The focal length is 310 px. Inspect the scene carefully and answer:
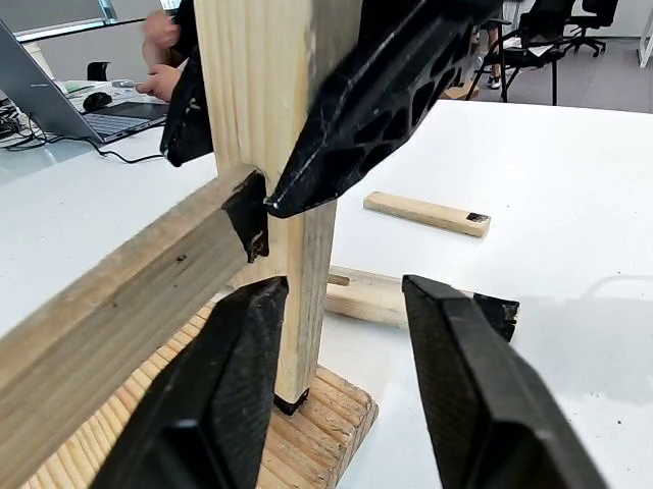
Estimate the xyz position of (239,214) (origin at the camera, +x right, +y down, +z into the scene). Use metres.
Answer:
(-0.029, -0.015, 0.091)

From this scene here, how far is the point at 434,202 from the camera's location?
0.34 metres

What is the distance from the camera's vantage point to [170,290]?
8.1cm

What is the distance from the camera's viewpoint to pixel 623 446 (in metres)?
0.15

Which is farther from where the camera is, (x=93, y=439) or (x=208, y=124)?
(x=93, y=439)

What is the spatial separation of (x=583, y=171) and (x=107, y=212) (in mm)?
592

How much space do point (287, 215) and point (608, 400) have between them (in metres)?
0.21

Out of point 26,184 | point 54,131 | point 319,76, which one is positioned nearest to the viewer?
point 319,76

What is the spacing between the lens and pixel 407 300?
100 mm

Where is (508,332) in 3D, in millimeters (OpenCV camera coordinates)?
(108, 43, 197)

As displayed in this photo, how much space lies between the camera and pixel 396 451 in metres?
0.16

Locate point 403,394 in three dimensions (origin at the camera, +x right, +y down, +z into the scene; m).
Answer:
(0.039, 0.078, 0.185)

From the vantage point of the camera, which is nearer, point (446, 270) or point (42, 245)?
point (446, 270)

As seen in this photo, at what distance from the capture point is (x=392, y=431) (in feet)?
0.56

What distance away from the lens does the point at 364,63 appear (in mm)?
75

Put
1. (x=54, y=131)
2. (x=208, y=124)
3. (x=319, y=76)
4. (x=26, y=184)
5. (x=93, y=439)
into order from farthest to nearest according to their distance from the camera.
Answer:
(x=54, y=131)
(x=26, y=184)
(x=93, y=439)
(x=208, y=124)
(x=319, y=76)

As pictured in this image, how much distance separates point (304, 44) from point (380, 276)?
18.3cm

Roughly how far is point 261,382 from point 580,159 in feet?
1.51

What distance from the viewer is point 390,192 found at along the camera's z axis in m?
0.37

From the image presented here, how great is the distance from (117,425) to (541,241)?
33.3 cm

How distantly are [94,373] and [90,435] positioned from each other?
0.449ft

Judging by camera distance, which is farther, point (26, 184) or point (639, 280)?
point (26, 184)

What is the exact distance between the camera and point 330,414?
0.16 metres
